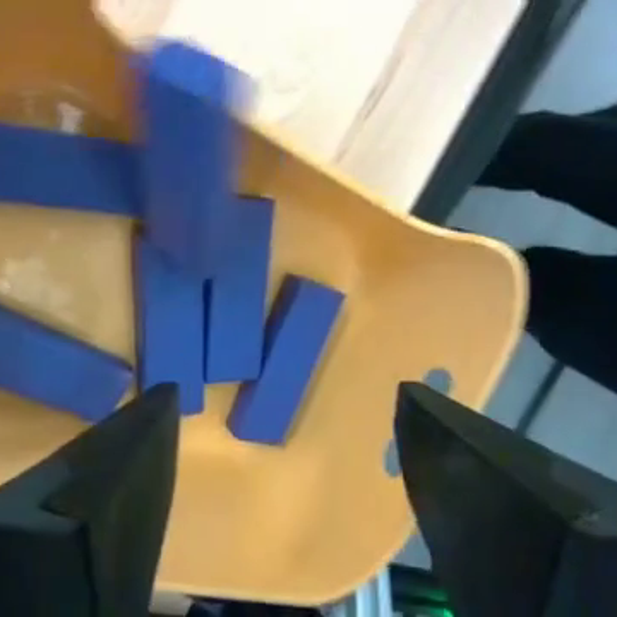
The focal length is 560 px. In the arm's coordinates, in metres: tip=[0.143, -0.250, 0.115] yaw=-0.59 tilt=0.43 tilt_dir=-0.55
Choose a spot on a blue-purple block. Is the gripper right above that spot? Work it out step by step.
Blue-purple block: at (167, 290)
Spot straight below the gripper: (144, 277)
Error right in the picture: about 0.008 m
Error up in the picture: about -0.005 m
Picture right, in the arm's axes = (cos(yaw), sin(yaw)) = (cos(-0.59), sin(-0.59)) = (0.831, -0.556)
Picture up, in the arm's axes = (-sin(yaw), cos(yaw)) = (0.556, 0.831)
Move = error right * picture right + error up * picture up = 0.008 * (0.831, -0.556) + (-0.005) * (0.556, 0.831) = (0.004, -0.009) m
Target = tip + move = (0.143, -0.250) + (0.004, -0.009) = (0.147, -0.259) m
Length of the move = sqrt(0.004^2 + (-0.009)^2) = 0.010 m
Lined up (within 0.02 m)? 0.010 < 0.02, so yes
